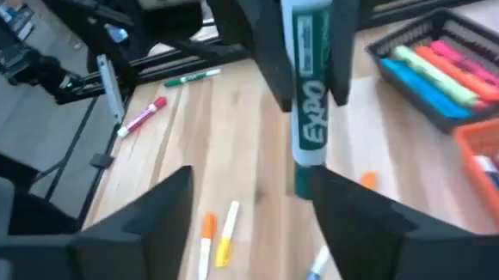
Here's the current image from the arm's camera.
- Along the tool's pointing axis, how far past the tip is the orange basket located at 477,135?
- 6.3 in
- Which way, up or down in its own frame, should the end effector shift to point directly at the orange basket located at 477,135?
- down
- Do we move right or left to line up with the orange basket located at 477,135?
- right
